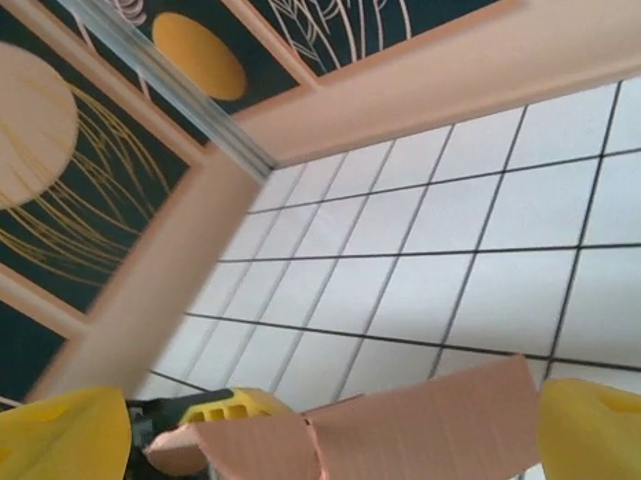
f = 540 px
> Point 231,347 is how far from the camera?
716mm.
> How far away does point 497,261 sit from the point where this was shot?
495mm.
> What depth would a depth sensor at the camera report for point 191,239?
955mm.
